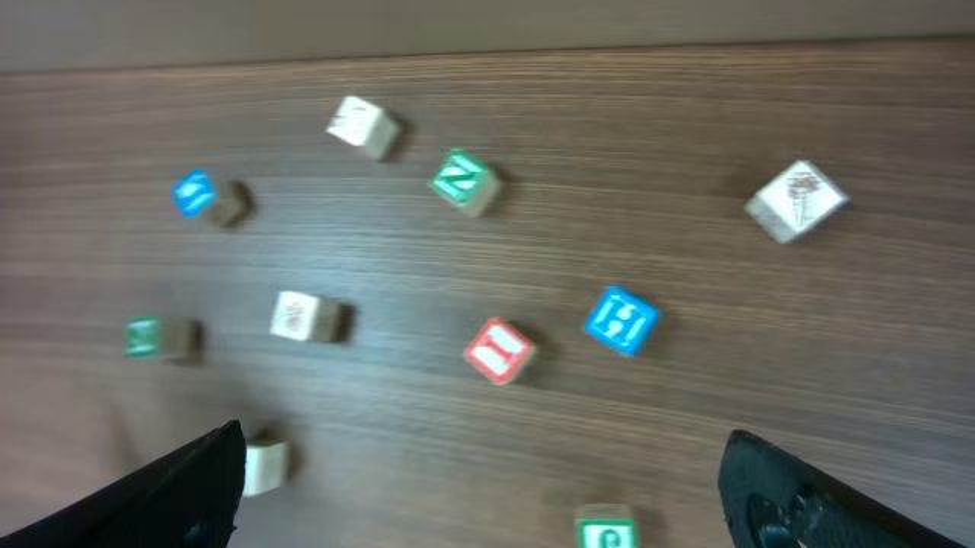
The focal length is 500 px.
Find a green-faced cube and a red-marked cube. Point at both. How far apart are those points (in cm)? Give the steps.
Green-faced cube: pixel (465, 184), depth ≈ 31.8 cm
Red-marked cube: pixel (498, 352), depth ≈ 29.6 cm
Gap across the image ≈ 10.6 cm
Depth gap = 31.8 - 29.6 = 2.2 cm
Distance = √(gap across the image² + depth gap²) = √(10.6² + 2.2²) = 10.8 cm
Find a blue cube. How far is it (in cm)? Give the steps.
Location: (620, 321)
Edges: (596, 305), (646, 336)
Apparent size = √((646 - 596)² + (336 - 305)²) = 59 px
Real size ≈ 3.3 cm
Distance = focal length × real size / apparent size = 500 × 3.3 / 59 = 28.0 cm
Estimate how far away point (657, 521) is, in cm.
28.6
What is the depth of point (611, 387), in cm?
30.5
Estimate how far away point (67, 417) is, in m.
0.402
